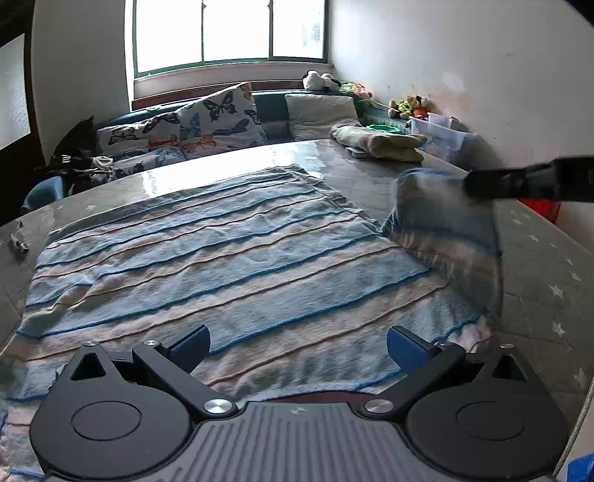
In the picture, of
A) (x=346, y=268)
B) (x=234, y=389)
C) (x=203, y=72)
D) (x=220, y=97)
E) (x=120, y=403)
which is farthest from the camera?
(x=203, y=72)

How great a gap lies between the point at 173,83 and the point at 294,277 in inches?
102.85

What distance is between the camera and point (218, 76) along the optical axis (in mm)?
2074

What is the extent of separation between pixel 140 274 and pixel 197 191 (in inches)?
7.25

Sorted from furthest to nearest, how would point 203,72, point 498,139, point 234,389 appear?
point 203,72 → point 498,139 → point 234,389

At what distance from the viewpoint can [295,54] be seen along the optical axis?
234.7cm

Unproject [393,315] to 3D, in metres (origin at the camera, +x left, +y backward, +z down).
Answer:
(-0.070, -0.197, 0.042)

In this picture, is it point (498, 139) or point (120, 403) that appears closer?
point (120, 403)

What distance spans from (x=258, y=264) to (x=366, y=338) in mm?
118

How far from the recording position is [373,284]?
22.1cm

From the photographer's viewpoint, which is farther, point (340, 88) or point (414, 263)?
point (340, 88)

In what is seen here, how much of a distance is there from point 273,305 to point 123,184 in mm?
425

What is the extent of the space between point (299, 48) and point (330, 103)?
1174 mm

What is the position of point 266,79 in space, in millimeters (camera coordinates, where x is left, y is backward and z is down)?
(343, -2287, -1794)

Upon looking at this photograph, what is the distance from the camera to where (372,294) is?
21.3cm

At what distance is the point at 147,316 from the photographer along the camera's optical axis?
0.19 m

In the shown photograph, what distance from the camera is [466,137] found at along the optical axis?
1364 millimetres

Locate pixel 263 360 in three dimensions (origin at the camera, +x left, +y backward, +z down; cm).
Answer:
(2.3, -16.4, 6.3)

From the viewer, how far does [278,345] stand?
17.4 centimetres

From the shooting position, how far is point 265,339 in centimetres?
17.8

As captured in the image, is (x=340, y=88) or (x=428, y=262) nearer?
(x=428, y=262)

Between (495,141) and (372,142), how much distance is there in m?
1.49

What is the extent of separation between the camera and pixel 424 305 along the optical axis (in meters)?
0.21
